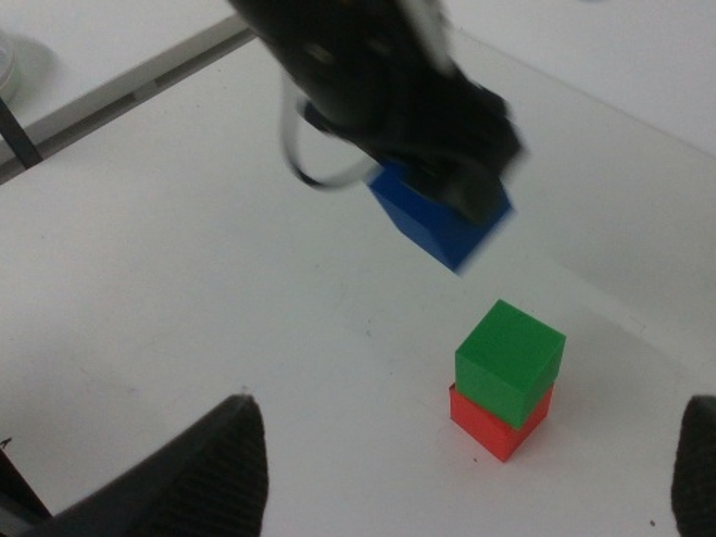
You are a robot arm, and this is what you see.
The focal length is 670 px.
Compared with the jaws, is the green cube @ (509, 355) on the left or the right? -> right
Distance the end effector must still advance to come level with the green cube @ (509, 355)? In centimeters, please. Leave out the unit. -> 25.9
